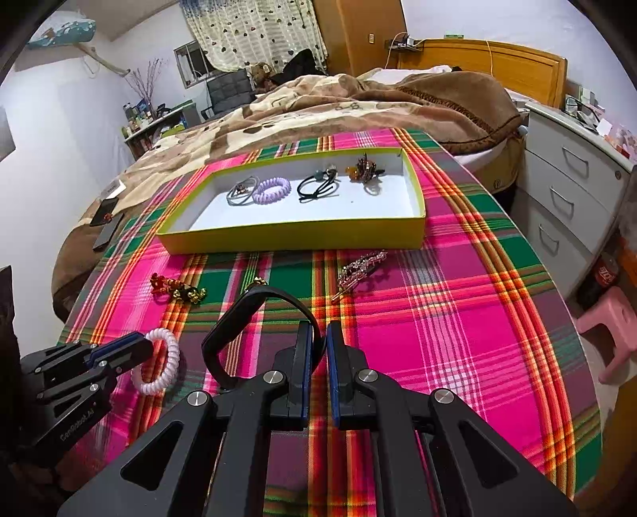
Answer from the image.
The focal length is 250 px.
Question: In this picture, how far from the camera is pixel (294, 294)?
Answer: I'd estimate 18.8 cm.

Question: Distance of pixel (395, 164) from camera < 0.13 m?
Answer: No

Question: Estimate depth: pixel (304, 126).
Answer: 70.0 cm or so.

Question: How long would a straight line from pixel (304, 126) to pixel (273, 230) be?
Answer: It comes to 65.2 cm.

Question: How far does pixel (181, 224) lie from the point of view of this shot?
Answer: Close to 27.9 cm.

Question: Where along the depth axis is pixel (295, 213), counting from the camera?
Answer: 26.0 cm, roughly.

